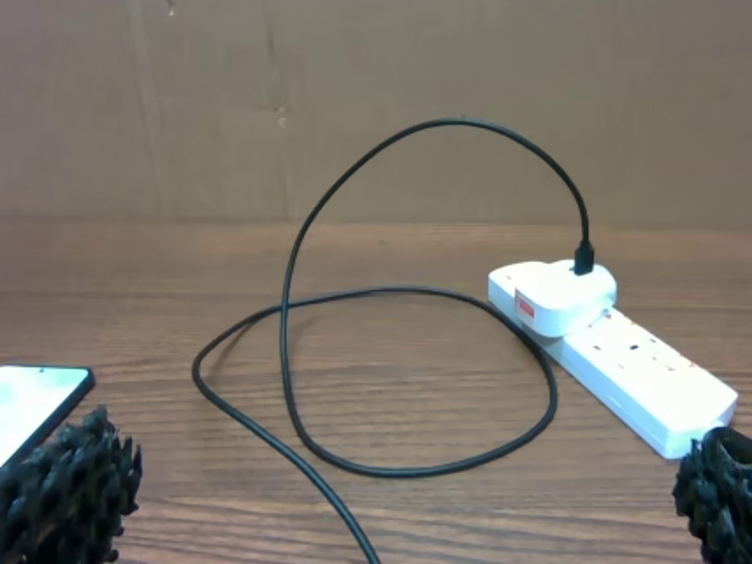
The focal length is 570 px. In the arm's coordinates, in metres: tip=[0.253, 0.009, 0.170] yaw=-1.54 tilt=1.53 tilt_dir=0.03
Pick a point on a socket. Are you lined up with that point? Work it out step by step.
Socket: pixel (612, 350)
Going straight down, the gripper lands: below the picture
Gap right in the picture ~ 0.123 m
Gap up in the picture ~ 0.240 m
Picture right, in the arm's axes = (cos(yaw), sin(yaw)) = (cos(-1.54), sin(-1.54)) = (0.031, -1.000)
Picture up, in the arm's axes = (-sin(yaw), cos(yaw)) = (1.000, 0.031)
Move = gap right * picture right + gap up * picture up = 0.123 * (0.031, -1.000) + 0.240 * (1.000, 0.031) = (0.244, -0.116) m
Goal = tip + move = (0.253, 0.009) + (0.244, -0.116) = (0.497, -0.107) m
Length of the move = sqrt(0.244**2 + (-0.116)**2) = 0.270 m
Lined up (within 0.02 m)? 0.270 >= 0.02, so no
